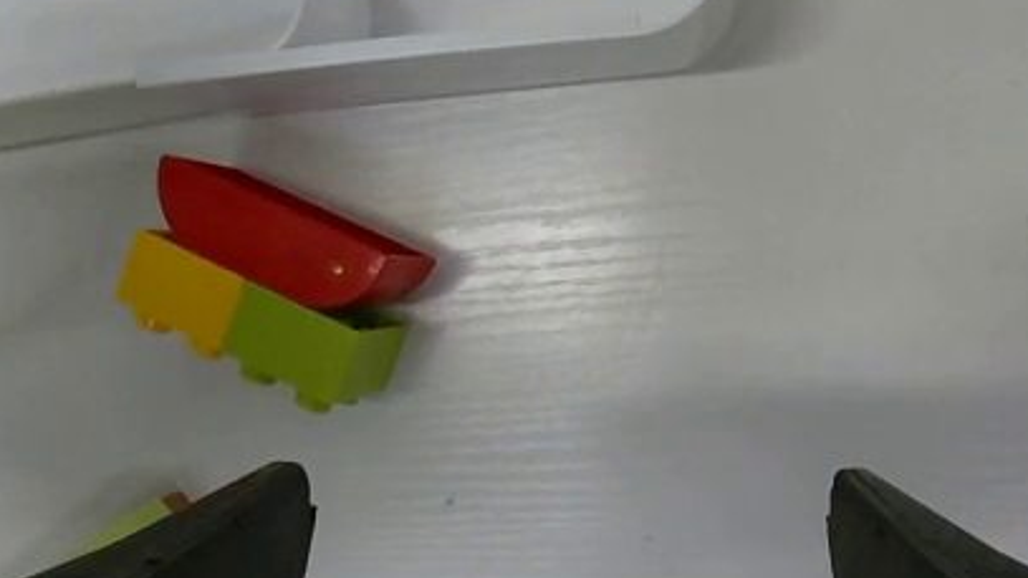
The yellow lego at column 173, row 289 less wide than 0.032 m? Return a boolean.
True

i need the depth for the yellow lego at column 173, row 289
(Unit: meters) Leave out the unit.
0.24

